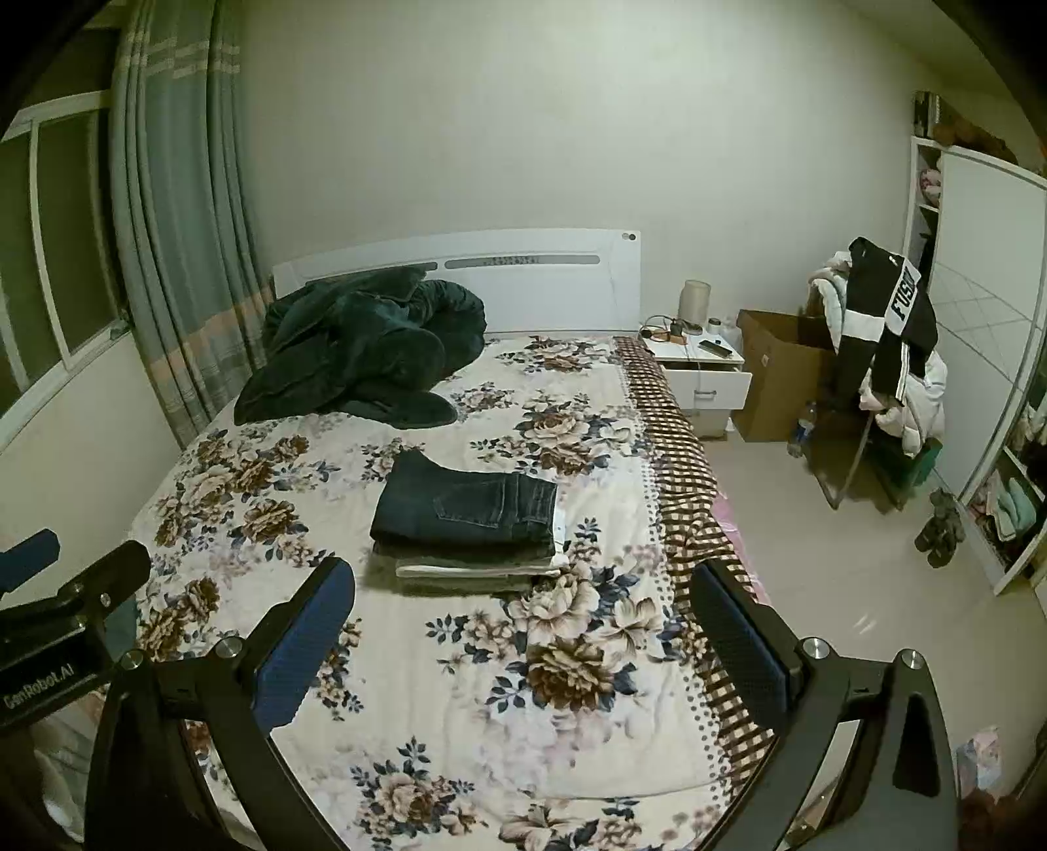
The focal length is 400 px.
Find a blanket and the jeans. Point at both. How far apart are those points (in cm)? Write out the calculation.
Blanket: at (361, 344), depth: about 126.8 cm
Jeans: at (434, 512), depth: about 74.8 cm
Gap across the image: about 60.5 cm
Depth gap = 126.8 - 74.8 = 52.0 cm
Total distance = sqrt(gap across the image^2 + depth gap^2) = sqrt(60.5^2 + 52.0^2) = 79.8 cm
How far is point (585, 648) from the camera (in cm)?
68.7
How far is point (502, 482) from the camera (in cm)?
80.6
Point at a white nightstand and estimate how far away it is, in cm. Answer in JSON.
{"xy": [710, 385], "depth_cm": 174.3}
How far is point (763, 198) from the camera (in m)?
1.569
